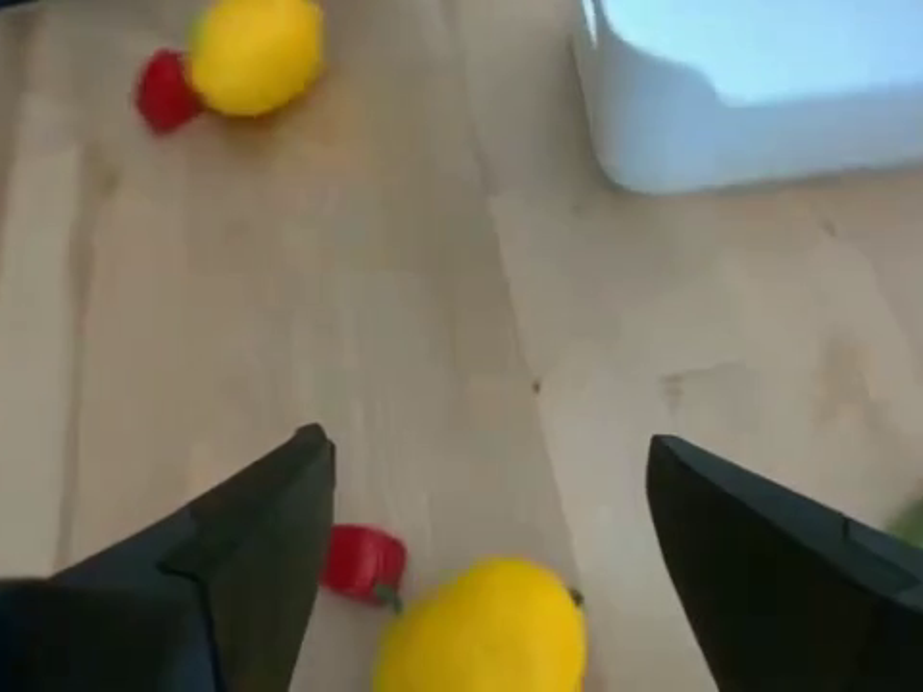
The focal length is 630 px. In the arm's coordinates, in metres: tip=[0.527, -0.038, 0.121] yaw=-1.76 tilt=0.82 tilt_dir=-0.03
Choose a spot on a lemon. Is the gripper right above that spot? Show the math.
Lemon: at (485, 625)
Where the gripper would land: (531, 549)
Offset right in the image: about -0.013 m
Offset up in the image: about -0.025 m
Image right, in the arm's axes = (cos(yaw), sin(yaw)) = (cos(-1.76), sin(-1.76)) = (-0.188, -0.982)
Image up, in the arm's axes = (-sin(yaw), cos(yaw)) = (0.982, -0.188)
Move = offset right * image right + offset up * image up = -0.013 * (-0.188, -0.982) + (-0.025) * (0.982, -0.188) = (-0.022, 0.017) m
Target = tip + move = (0.527, -0.038) + (-0.022, 0.017) = (0.505, -0.021) m
Length of the move = sqrt((-0.022)^2 + 0.017^2) = 0.028 m
Lined up (within 0.02 m)? 0.028 >= 0.02, so no
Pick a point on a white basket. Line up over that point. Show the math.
White basket: at (747, 143)
Where the gripper would land: (531, 549)
Offset right in the image: about 0.089 m
Offset up in the image: about 0.139 m
Image right, in the arm's axes = (cos(yaw), sin(yaw)) = (cos(-1.76), sin(-1.76)) = (-0.188, -0.982)
Image up, in the arm's axes = (-sin(yaw), cos(yaw)) = (0.982, -0.188)
Move = offset right * image right + offset up * image up = 0.089 * (-0.188, -0.982) + 0.139 * (0.982, -0.188) = (0.120, -0.114) m
Target = tip + move = (0.527, -0.038) + (0.120, -0.114) = (0.647, -0.152) m
Length of the move = sqrt(0.120^2 + (-0.114)^2) = 0.166 m
Already lined up (within 0.02 m)? 0.166 >= 0.02, so no
